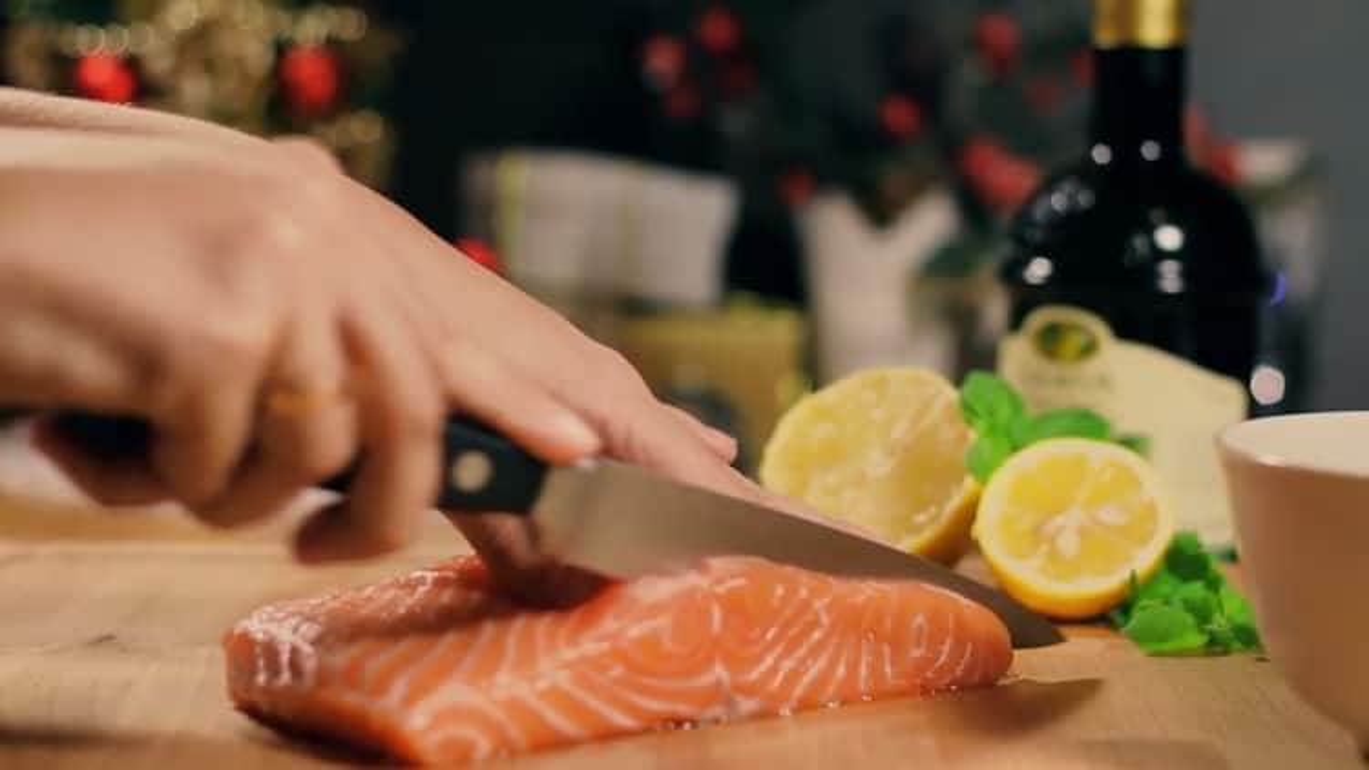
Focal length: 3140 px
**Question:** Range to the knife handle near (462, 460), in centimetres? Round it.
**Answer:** 70

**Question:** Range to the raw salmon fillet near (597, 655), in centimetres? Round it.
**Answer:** 73

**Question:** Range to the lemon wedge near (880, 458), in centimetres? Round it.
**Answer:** 90

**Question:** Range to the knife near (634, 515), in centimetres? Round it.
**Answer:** 73

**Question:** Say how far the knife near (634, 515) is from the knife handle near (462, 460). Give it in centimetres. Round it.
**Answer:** 5

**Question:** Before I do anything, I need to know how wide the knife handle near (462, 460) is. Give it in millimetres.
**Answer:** 28

